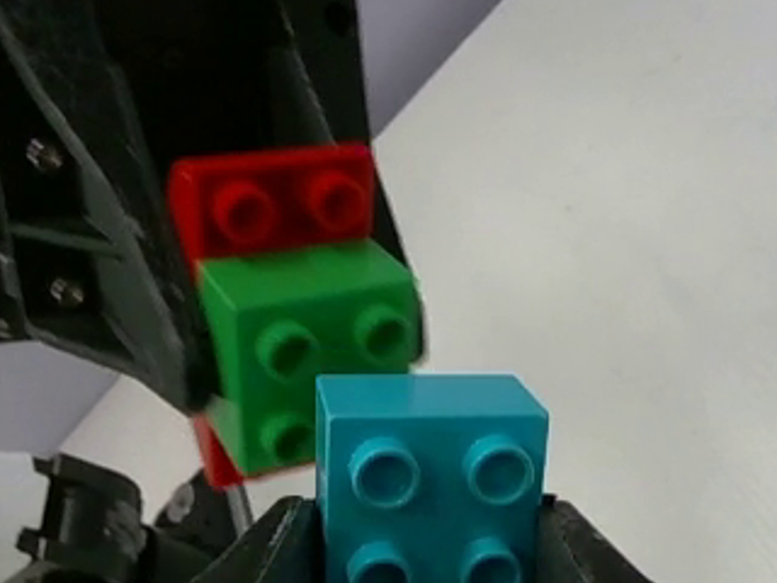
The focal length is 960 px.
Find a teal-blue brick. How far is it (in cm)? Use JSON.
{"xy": [428, 460], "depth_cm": 13.2}
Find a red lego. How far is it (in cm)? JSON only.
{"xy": [268, 200], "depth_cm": 15.3}
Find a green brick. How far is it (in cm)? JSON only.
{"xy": [295, 317], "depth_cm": 14.8}
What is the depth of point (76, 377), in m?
0.847
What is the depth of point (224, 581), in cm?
10.5
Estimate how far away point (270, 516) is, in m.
0.133
